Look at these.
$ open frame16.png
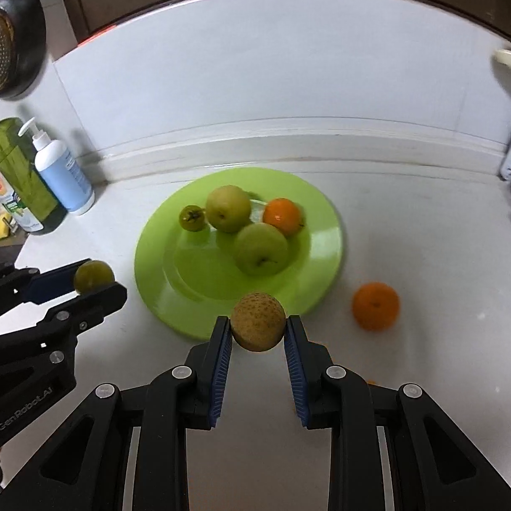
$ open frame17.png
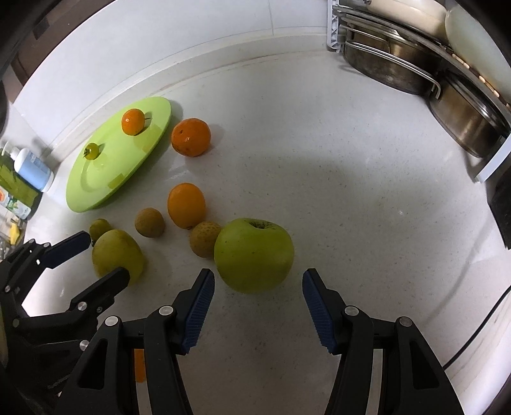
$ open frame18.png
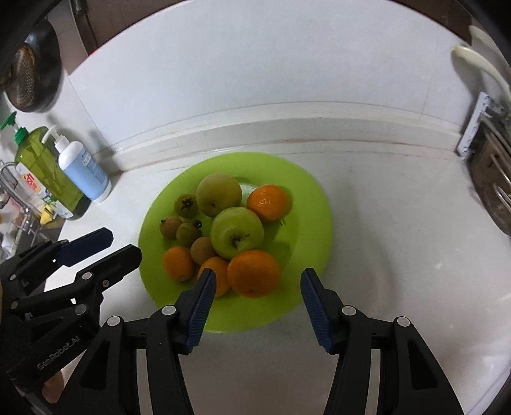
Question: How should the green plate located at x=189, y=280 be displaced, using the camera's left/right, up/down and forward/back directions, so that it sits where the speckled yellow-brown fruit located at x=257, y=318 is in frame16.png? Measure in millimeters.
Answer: 69 mm right, 0 mm down, 148 mm back

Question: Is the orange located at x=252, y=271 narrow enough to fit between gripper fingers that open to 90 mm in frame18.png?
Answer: yes

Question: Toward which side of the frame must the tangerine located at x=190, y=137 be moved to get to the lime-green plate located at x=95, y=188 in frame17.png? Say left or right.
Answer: left

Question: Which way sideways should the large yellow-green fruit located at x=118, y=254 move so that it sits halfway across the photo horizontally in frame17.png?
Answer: right

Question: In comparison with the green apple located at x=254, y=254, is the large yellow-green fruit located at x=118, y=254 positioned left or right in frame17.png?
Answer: left

